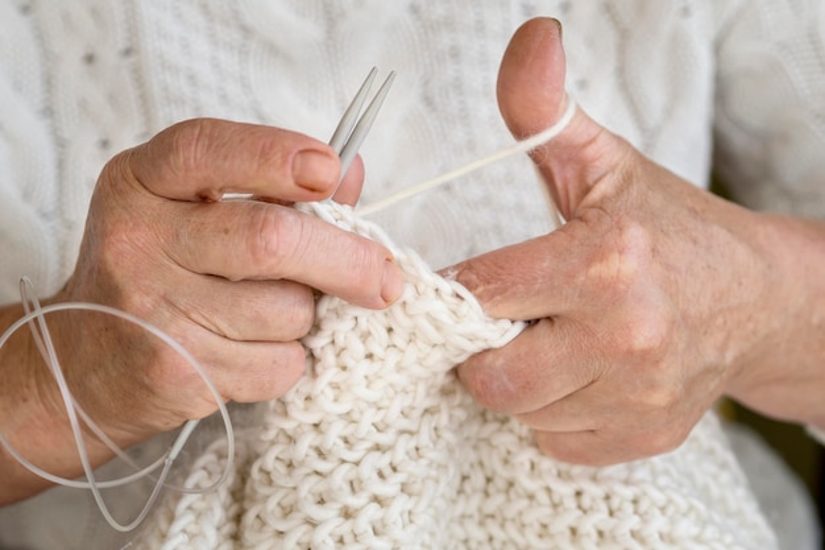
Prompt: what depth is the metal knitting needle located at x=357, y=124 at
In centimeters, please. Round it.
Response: 38 cm

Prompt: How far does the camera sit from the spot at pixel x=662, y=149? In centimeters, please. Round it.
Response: 51 cm

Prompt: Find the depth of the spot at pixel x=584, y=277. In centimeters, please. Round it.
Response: 38 cm

